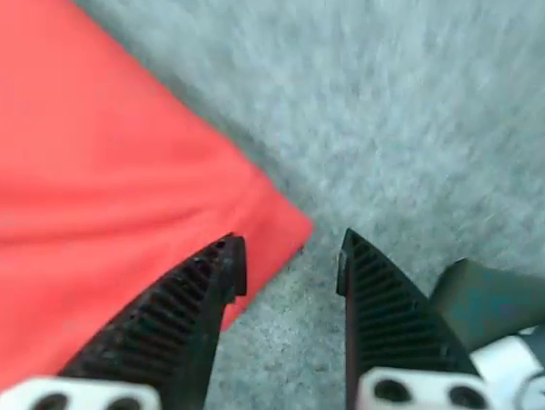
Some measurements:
Query: For this image, is the spot at pixel (188, 403) less than 7 inches away from the camera? Yes or no?
Result: yes
Query: Is it the case that the spot at pixel (322, 391) is closer to the camera than the spot at pixel (45, 256)? Yes or no?
Result: no
Query: Compute the norm of the vector from the spot at pixel (107, 126) to the spot at pixel (152, 29). Give it in inches. Digits only.
Result: 1.3
Query: Tell me the distance from the viewpoint to the spot at pixel (425, 77). Give it in inches. Digits only.
Result: 5.9
Query: Please report the distance between the lens and the spot at pixel (152, 29). Give it in inches. Digits only.
Result: 5.3
Query: What distance is the spot at pixel (107, 126) from the camera at? Give it in inches. Digits only.
Result: 5.3
Query: How far off is the spot at pixel (98, 130) from whoever took this picture? Give it in inches. Digits only.
Result: 5.3
